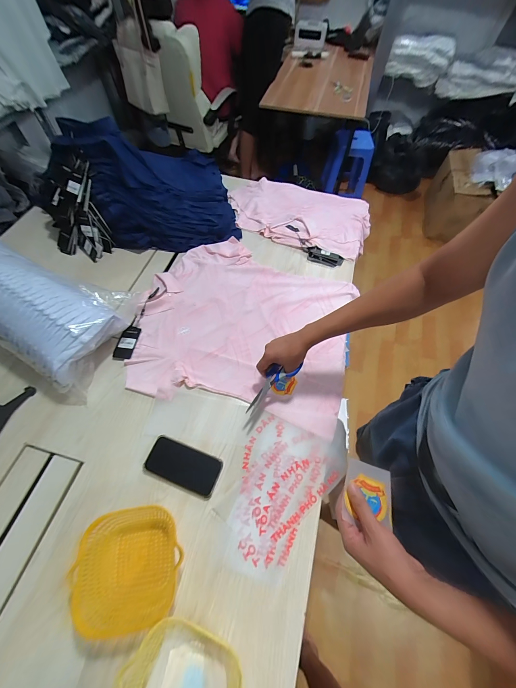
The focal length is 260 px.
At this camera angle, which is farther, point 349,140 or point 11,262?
point 349,140

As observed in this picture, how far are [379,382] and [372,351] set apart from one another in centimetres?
17.8

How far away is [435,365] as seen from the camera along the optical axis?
58.37 inches

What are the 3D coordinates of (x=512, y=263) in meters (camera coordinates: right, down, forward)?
(0.239, -0.075, 0.246)

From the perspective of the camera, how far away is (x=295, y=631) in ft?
1.50

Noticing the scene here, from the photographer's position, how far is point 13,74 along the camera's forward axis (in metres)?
1.41

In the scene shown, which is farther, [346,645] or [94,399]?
[346,645]

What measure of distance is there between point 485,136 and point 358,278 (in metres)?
1.45

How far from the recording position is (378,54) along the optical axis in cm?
174.9

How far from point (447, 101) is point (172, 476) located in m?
2.92

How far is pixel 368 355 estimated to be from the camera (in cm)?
152.2

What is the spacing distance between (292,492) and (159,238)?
0.84 m

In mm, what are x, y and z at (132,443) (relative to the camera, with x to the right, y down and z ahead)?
(-291, 231, 607)

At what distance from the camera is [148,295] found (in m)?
0.79

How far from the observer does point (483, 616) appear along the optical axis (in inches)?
11.16

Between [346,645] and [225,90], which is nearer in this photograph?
[346,645]

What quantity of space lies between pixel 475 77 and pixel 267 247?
2188 mm

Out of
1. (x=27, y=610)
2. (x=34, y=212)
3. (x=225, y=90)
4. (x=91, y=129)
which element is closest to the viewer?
(x=27, y=610)

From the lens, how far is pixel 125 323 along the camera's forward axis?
2.269 feet

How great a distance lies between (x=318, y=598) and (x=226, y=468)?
0.96 m

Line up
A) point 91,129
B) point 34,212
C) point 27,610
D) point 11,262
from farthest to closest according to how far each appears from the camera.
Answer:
point 34,212
point 91,129
point 11,262
point 27,610

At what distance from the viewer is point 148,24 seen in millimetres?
1509

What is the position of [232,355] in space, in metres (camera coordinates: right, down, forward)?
(-0.070, 0.032, 0.715)
